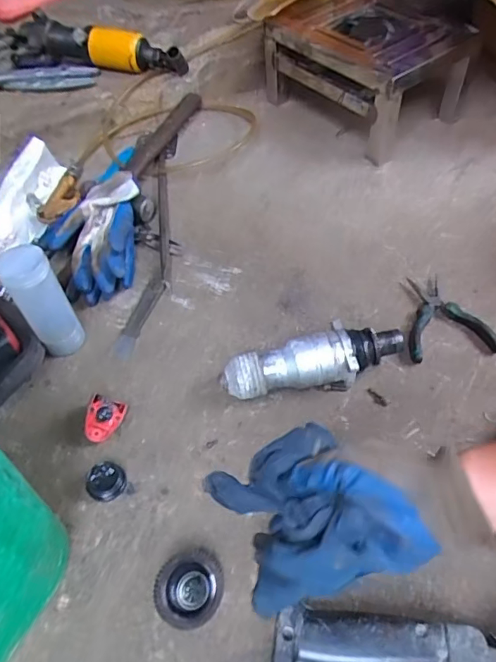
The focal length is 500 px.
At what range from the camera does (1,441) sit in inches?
23.36

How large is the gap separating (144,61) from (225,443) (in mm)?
868

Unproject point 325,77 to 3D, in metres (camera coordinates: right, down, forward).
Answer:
(0.138, -0.455, 0.910)

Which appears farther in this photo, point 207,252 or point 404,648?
point 207,252

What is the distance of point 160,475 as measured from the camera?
22.25 inches

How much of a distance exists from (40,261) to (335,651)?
1.625ft

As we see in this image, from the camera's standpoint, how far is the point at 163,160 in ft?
3.172

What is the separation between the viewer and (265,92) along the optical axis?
1076 mm

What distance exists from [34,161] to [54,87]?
0.268 meters

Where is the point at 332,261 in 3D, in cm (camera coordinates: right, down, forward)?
(12.6, -10.4, 75.3)

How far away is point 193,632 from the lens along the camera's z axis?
465 mm

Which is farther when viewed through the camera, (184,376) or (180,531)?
(184,376)

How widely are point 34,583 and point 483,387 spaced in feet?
1.711

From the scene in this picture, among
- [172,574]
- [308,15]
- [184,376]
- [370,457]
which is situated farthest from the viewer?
[308,15]

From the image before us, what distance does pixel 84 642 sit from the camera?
18.42 inches

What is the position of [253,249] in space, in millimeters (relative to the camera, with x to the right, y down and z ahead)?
(8, -125, 781)

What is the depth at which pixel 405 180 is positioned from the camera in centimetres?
87.2

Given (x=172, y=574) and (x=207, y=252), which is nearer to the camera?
(x=172, y=574)

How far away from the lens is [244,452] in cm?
57.8

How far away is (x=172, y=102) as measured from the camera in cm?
107.6

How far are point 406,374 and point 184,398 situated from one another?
0.279m

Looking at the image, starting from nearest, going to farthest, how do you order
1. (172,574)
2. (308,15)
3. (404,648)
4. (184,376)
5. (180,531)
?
1. (404,648)
2. (172,574)
3. (180,531)
4. (184,376)
5. (308,15)

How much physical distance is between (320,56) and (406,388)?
25.27 inches
